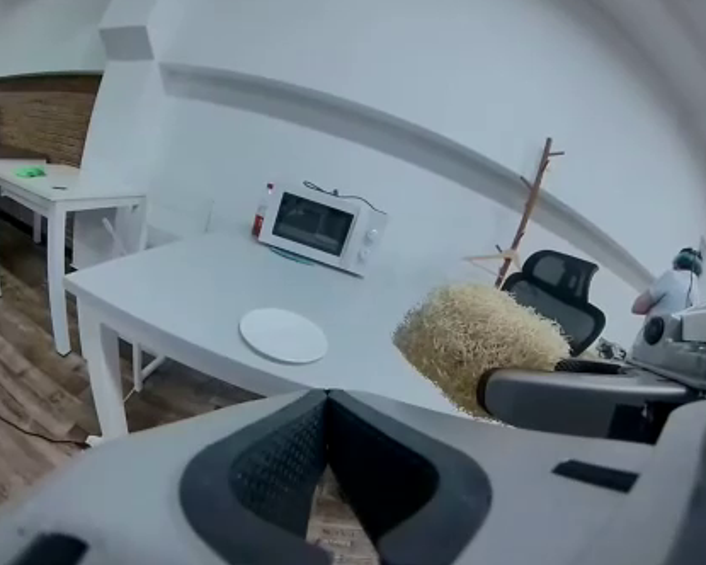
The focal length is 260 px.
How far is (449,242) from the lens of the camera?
1412mm

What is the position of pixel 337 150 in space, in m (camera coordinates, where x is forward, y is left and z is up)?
(1.237, 0.070, 0.690)

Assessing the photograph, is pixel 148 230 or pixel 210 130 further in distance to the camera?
pixel 210 130

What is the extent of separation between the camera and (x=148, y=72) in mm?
863

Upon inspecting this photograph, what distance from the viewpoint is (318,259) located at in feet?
3.034

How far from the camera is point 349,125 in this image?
120.1 centimetres

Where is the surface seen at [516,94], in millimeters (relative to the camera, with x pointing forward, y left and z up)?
(1074, -910, 986)

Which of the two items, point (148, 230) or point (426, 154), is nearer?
point (148, 230)

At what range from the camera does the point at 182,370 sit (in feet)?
3.565

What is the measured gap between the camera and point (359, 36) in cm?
95.4

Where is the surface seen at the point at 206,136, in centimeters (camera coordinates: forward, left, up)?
(115.9, 80.5, 81.4)

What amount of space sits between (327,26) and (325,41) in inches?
3.75

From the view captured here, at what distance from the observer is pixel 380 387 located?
393mm

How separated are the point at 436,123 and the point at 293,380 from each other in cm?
129.5

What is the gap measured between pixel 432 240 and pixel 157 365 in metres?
1.556

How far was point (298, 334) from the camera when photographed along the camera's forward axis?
439 mm

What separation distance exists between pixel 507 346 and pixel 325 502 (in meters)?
1.073

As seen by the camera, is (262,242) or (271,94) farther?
(271,94)

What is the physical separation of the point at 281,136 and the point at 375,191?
0.580 meters

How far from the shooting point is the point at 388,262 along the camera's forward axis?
56.15 inches

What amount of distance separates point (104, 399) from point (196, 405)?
645 mm
